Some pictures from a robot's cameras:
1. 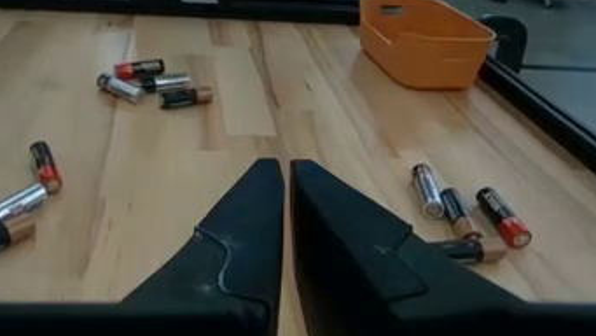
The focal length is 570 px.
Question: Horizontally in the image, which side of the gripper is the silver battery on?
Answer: Right

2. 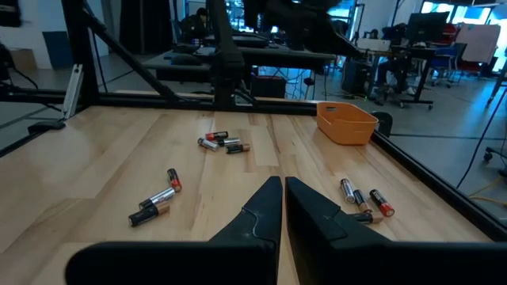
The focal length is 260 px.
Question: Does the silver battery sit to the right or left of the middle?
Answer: Right

